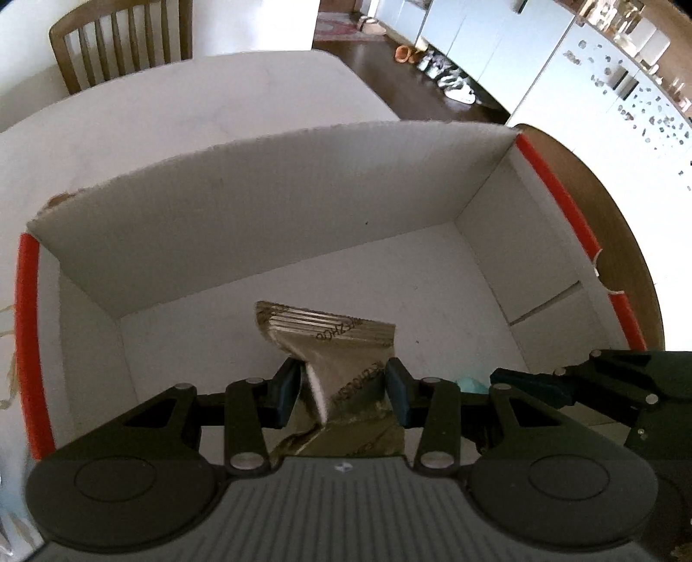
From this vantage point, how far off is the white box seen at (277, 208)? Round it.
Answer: 7 inches
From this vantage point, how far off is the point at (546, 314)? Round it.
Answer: 8 inches
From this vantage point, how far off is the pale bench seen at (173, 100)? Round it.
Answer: 11 inches
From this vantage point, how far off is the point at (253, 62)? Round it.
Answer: 13 inches
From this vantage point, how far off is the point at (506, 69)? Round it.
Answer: 55 inches
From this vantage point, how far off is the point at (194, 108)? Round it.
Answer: 11 inches
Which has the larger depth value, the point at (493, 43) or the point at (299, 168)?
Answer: the point at (493, 43)
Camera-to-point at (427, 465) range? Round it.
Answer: 2 inches
